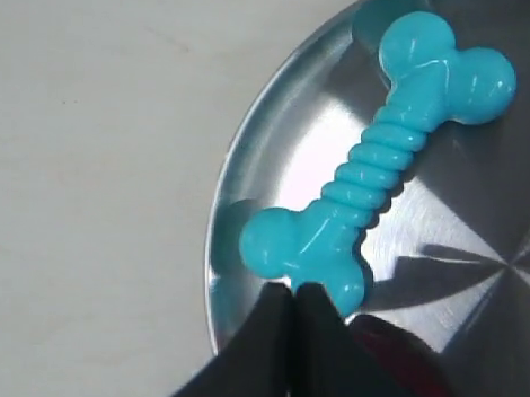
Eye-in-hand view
- A stop to keep the bone at column 441, row 82 from being shoved away by the gripper should go on which side of the bone at column 441, row 82, left or right, in the camera's view?
- Right
- After spinning the image half a turn, is the silver plate at column 503, row 256 on the left-hand side?
- Yes
